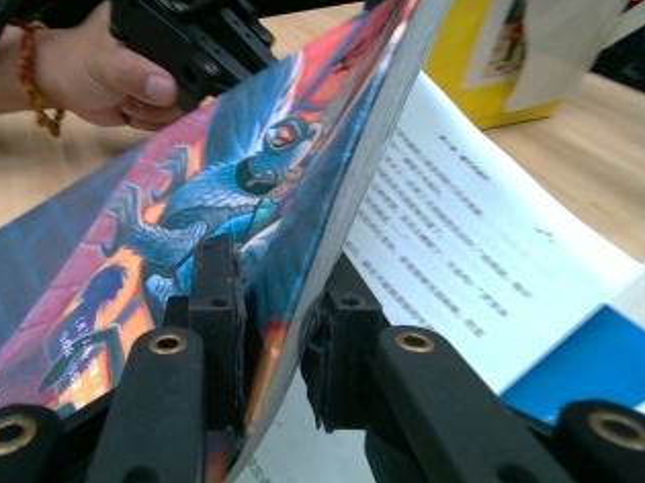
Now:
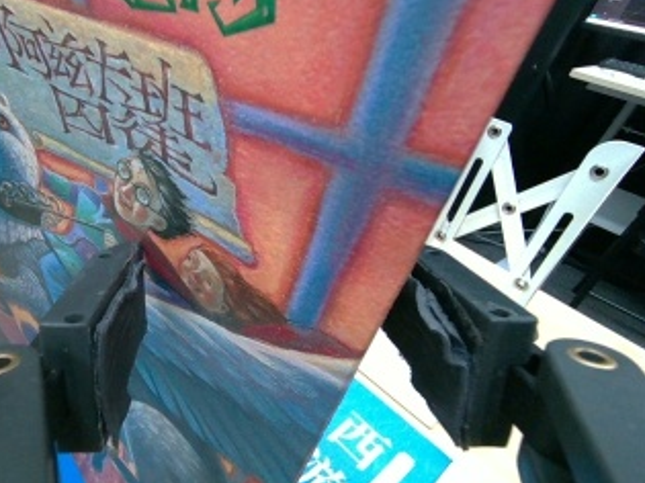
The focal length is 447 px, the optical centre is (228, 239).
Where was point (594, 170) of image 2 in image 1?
out of view
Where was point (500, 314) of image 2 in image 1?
on the gripper
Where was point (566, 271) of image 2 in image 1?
out of view
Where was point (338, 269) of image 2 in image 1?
moved
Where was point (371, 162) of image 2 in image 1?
moved
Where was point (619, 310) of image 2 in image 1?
out of view
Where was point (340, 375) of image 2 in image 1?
moved
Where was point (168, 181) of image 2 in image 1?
moved
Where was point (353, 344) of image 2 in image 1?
moved
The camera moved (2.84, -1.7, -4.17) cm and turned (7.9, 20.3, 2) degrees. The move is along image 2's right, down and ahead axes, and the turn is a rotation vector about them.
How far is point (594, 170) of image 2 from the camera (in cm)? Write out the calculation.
Match in image 1: out of view, so can't triangulate
Depth by eye ≈ 29.5 cm
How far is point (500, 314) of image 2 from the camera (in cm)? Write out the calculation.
Match in image 1: it moves with the camera, so can't triangulate
Depth by eye ≈ 6.8 cm
